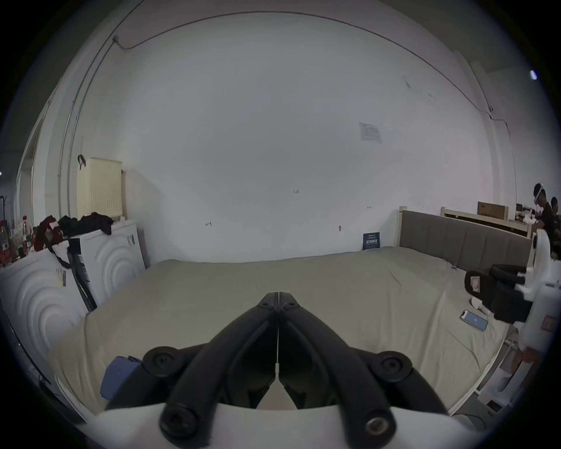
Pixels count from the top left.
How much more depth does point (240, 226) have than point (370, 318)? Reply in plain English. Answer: The depth of point (240, 226) minus the depth of point (370, 318) comes out to 65.9cm.
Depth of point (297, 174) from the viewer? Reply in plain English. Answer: The camera's distance to point (297, 174) comes out to 112.0cm.
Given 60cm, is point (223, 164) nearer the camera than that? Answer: nope
